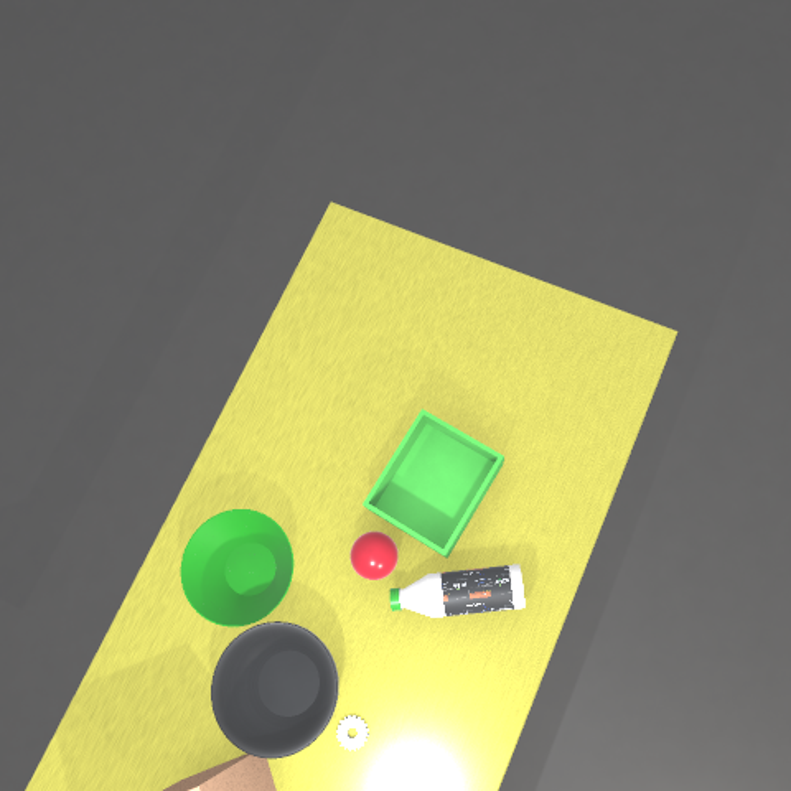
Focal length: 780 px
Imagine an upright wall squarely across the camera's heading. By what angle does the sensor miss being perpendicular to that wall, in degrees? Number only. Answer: 17
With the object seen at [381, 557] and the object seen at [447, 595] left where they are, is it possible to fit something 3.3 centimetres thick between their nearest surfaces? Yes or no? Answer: No
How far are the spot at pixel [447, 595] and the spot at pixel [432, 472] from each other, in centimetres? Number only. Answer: 18.4
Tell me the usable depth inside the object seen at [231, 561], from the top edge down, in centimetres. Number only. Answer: 6.1
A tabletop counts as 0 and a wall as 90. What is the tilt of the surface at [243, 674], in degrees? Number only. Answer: 53
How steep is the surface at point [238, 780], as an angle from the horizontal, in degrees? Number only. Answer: 90
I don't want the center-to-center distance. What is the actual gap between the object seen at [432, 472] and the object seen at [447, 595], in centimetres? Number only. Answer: 1.9
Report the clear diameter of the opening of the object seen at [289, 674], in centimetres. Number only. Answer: 16.3
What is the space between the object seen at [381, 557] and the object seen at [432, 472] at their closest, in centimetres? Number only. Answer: 1.7
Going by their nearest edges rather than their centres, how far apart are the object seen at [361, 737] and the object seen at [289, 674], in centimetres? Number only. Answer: 2.9
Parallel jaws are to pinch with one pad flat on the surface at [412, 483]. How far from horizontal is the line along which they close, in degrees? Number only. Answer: 90
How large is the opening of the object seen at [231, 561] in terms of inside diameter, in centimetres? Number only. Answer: 15.4
